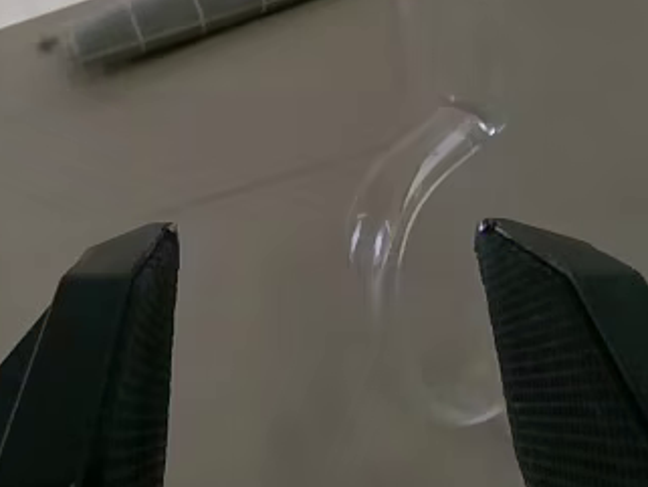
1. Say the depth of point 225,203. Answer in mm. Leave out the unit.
308
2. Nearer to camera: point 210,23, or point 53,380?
point 53,380
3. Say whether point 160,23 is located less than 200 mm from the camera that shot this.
no
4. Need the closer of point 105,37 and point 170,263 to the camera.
point 170,263
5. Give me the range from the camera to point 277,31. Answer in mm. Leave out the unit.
470
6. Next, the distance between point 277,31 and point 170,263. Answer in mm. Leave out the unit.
396
